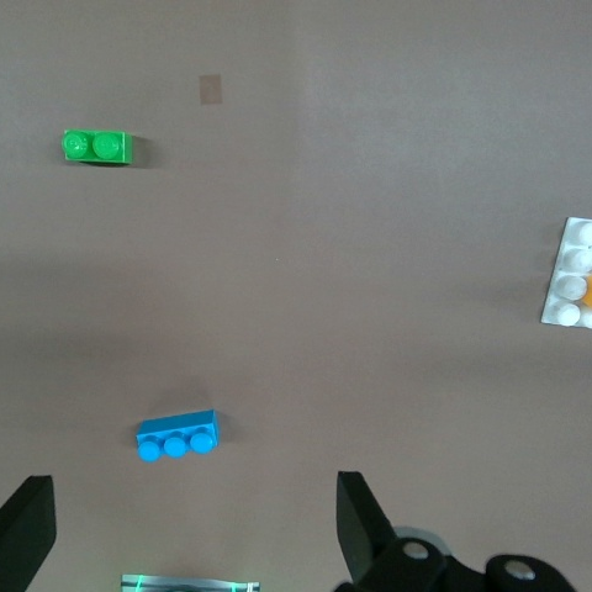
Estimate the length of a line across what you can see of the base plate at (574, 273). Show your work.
Actual span ≈ 12.7 cm
Edge pixels: (580, 326), (588, 219)
Apparent span = sqrt((588 - 580)^2 + (326 - 219)^2) = 107 px
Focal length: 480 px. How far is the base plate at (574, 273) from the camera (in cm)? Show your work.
Distance = focal length * actual span / apparent span = 480 * 12.7 / 107 = 57.0 cm
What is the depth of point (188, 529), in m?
0.657
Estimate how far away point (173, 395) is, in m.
0.606
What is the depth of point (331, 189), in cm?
54.1
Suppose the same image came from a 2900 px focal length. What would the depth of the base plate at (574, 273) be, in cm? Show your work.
Distance = focal length * actual span / apparent span = 2900 * 12.7 / 107 = 344.2 cm
